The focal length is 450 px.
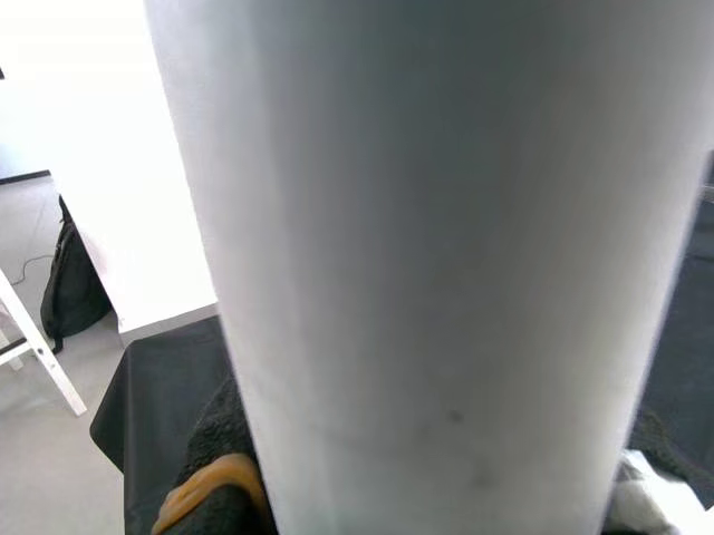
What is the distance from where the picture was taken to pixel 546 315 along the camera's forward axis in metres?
0.048

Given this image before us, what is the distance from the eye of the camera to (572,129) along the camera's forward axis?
4.8 centimetres

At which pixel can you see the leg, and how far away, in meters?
(425, 268), 0.046 meters

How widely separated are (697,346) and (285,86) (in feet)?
0.997

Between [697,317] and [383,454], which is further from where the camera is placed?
[697,317]

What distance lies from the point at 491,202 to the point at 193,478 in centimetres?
5.4

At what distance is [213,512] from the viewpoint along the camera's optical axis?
61mm

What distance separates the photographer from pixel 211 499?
0.201 ft

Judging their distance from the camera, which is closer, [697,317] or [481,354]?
[481,354]

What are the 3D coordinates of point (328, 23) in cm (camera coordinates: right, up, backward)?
(-0.3, 2.3, -4.4)

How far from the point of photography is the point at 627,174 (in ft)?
0.151

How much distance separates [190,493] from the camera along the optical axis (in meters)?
0.061

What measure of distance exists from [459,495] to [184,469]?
3.9cm

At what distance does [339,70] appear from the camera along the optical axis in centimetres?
4.5

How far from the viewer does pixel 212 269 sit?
6.1cm

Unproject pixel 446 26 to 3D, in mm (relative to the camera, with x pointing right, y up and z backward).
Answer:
(9, 22, -43)

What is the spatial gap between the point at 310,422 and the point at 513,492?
0.091ft

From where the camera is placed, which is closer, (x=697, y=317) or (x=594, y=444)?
(x=594, y=444)
